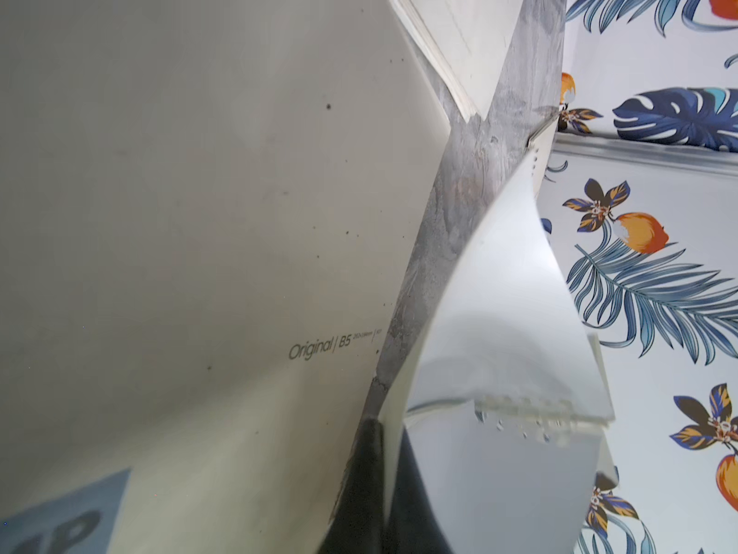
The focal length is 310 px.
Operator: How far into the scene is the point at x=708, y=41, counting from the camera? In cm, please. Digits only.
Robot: 36
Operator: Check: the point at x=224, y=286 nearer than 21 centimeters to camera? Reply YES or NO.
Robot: YES
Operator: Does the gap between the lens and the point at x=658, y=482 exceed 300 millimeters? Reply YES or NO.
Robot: YES
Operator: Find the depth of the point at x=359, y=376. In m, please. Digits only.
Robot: 0.19
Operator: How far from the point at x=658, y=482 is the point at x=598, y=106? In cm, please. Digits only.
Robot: 64
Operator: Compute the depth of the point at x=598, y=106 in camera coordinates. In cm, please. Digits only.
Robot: 55
